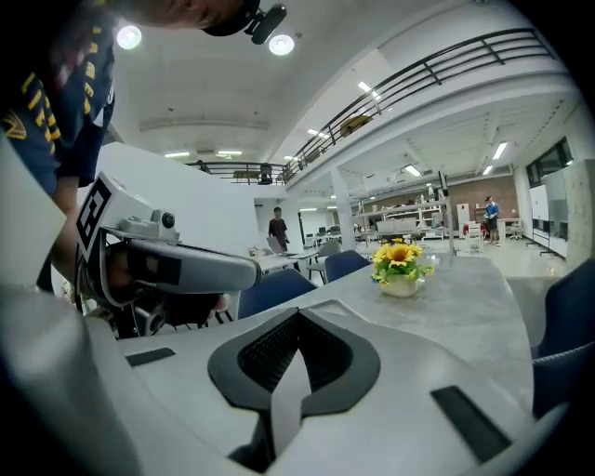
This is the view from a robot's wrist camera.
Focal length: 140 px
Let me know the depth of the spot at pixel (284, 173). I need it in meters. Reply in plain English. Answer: That's 4.93 metres.
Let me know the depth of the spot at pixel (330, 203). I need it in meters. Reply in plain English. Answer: That's 5.96 metres.
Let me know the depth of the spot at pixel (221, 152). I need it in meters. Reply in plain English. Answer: That's 5.34 metres.
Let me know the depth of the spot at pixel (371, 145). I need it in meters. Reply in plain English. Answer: That's 2.18 metres.
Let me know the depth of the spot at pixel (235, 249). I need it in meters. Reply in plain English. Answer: That's 2.49 metres.
